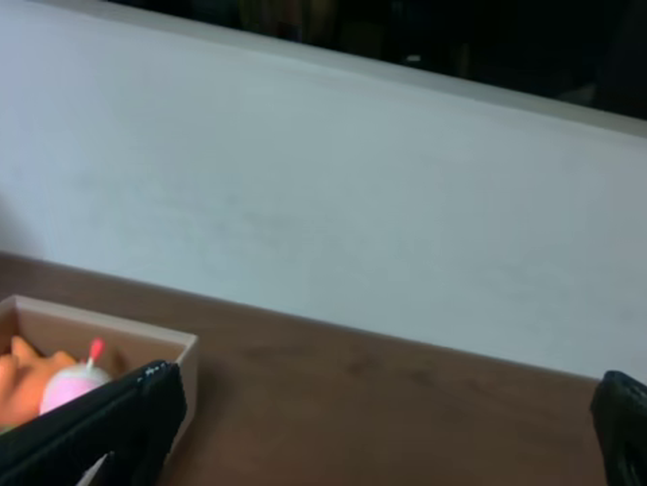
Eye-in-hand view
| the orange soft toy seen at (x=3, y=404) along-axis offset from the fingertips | 0.199m. |
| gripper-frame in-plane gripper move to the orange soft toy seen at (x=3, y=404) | Left 0.320m, then down 0.204m. |
